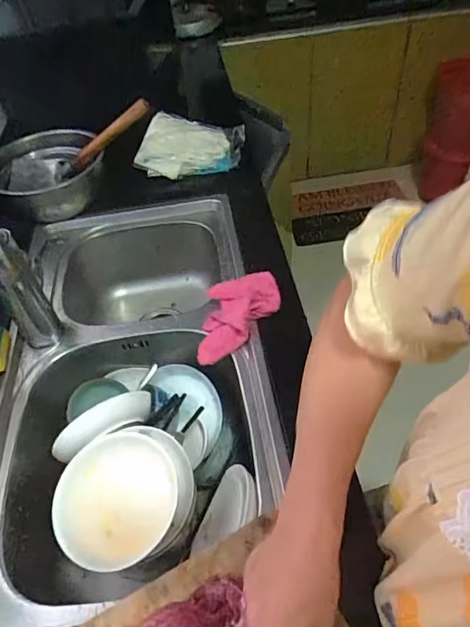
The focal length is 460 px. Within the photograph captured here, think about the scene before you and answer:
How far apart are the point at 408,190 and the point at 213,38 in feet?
3.397

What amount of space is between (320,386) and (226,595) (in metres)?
0.245

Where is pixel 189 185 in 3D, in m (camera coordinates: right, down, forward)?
(-0.103, -0.291, 1.039)

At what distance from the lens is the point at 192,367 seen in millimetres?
798

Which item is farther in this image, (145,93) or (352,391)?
(145,93)

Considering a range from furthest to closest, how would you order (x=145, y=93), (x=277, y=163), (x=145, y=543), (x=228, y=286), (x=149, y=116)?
1. (x=145, y=93)
2. (x=277, y=163)
3. (x=149, y=116)
4. (x=228, y=286)
5. (x=145, y=543)

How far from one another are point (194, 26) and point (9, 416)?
4.884ft

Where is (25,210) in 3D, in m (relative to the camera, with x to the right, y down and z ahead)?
(-0.434, -0.214, 0.945)

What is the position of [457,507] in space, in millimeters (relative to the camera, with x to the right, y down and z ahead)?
(126, 109, 257)

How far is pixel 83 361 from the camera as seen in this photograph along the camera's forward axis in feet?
2.561

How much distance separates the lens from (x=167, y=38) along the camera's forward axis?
1651 millimetres

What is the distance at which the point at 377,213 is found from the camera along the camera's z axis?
1.252ft

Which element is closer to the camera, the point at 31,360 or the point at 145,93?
the point at 31,360

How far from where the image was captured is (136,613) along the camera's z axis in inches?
18.22

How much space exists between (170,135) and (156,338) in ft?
1.646

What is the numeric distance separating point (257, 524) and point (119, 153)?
0.780 m

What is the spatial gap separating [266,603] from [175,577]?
150 millimetres

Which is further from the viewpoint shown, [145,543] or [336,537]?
[145,543]

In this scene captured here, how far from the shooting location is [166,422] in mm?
724

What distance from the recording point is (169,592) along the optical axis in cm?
47.4

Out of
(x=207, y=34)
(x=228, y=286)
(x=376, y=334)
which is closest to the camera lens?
(x=376, y=334)

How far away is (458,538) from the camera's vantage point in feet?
0.850

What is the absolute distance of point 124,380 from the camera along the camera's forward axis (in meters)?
0.821
